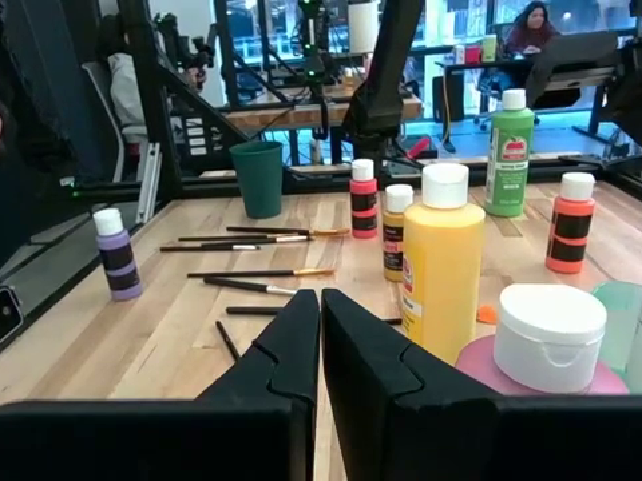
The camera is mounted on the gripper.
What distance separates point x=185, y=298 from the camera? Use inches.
18.2
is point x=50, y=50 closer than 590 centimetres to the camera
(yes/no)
yes
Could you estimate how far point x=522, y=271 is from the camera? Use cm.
47.6
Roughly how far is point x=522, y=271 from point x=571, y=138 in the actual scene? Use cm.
368.7
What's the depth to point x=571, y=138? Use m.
3.599
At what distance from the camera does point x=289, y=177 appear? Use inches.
30.2
